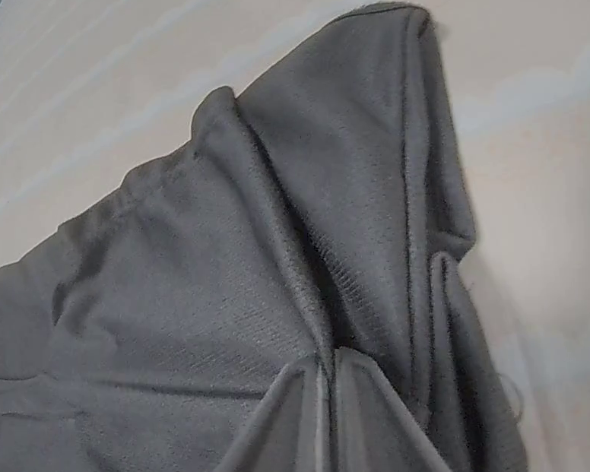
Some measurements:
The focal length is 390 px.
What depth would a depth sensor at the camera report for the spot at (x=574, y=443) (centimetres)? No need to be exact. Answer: about 8 cm
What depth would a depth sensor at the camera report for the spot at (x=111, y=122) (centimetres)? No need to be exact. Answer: about 24 cm
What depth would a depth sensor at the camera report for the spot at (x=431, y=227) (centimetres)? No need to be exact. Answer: about 11 cm
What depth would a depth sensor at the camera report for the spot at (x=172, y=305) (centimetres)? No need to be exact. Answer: about 15 cm
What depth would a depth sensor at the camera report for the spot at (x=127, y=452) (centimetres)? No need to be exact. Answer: about 14 cm
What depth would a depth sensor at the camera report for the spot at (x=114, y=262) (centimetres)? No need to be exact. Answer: about 18 cm
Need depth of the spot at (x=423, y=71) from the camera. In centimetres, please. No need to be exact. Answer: about 12 cm
